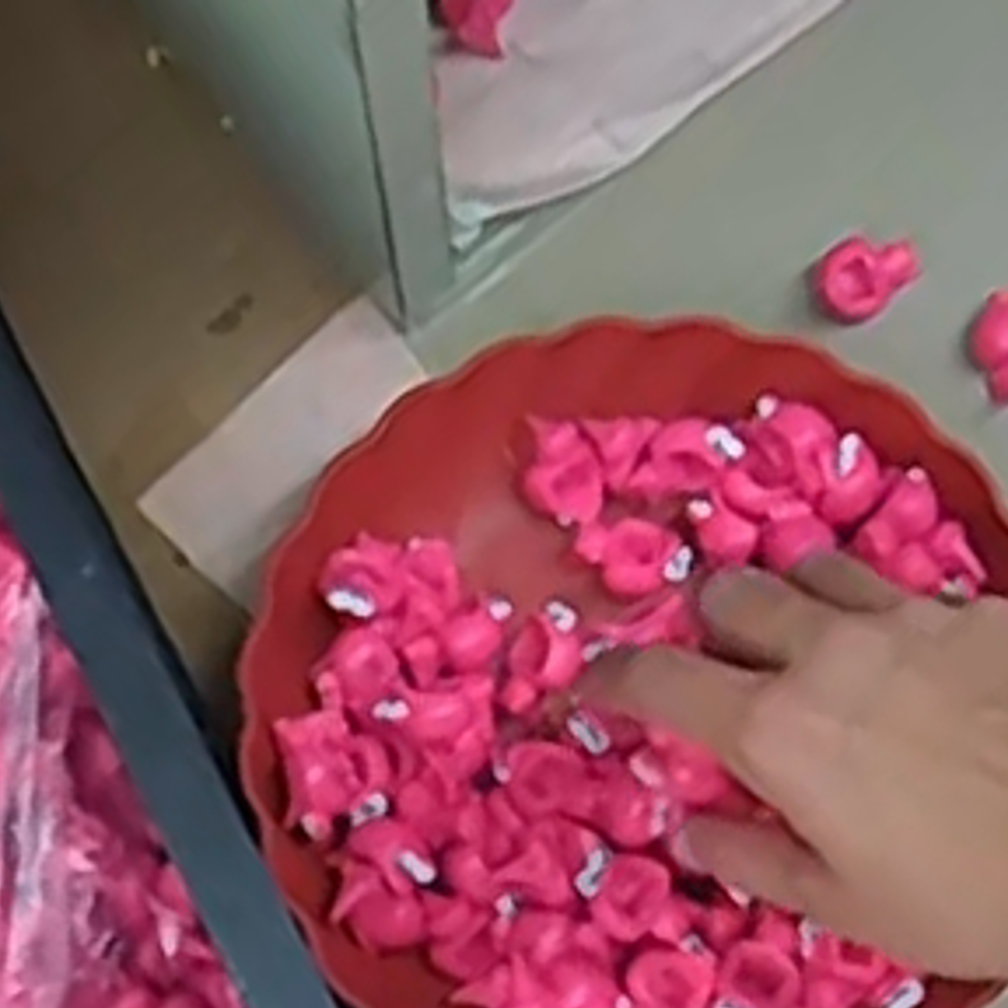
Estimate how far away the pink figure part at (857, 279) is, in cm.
66.4
